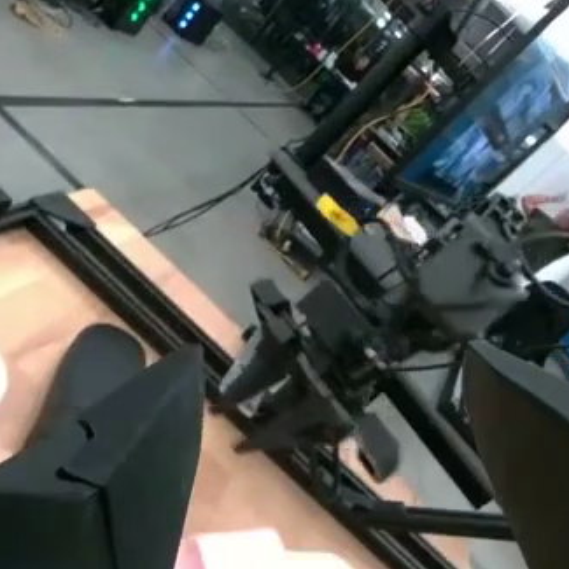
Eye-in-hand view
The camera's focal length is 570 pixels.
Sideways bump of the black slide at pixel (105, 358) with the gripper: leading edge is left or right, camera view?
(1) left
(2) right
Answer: (1) left
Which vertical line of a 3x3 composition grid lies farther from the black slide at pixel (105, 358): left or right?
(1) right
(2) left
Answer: (1) right
